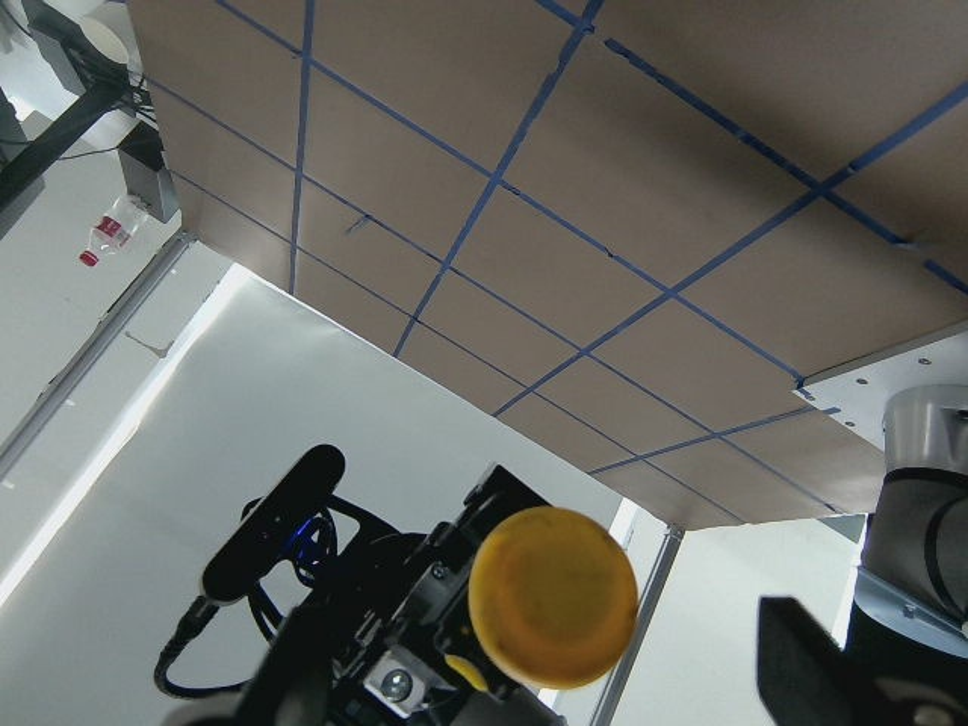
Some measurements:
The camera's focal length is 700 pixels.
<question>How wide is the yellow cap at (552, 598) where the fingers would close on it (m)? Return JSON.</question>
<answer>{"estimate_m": 0.039}</answer>
